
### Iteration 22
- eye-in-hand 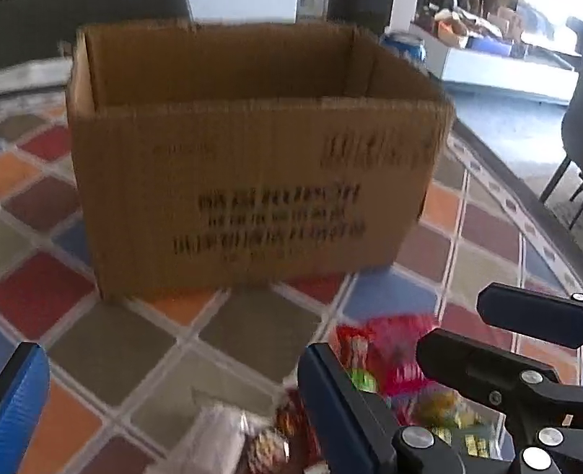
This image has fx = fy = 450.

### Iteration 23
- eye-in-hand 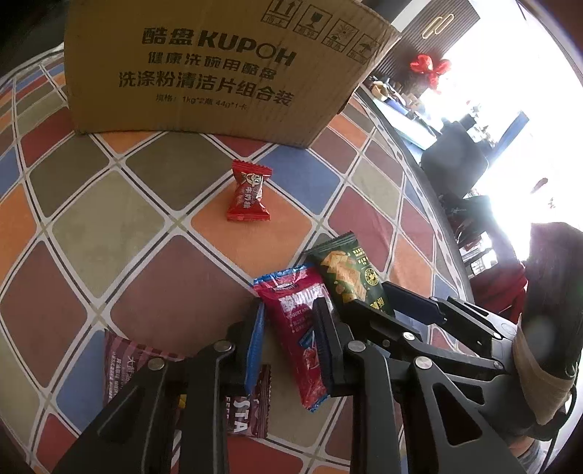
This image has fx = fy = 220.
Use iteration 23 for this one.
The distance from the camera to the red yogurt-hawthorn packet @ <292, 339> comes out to 110 millimeters.
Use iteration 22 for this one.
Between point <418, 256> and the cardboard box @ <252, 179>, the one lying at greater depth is point <418, 256>.
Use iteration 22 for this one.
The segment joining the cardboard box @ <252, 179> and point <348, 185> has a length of 63 millimeters.
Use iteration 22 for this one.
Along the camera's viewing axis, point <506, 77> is 2388 millimeters out.
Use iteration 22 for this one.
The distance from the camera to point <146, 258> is 266 millimeters.
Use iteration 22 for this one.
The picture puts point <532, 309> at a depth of 166 millimeters.
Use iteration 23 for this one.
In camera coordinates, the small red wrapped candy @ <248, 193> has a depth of 139 millimeters.
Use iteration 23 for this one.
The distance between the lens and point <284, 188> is 176 millimeters.
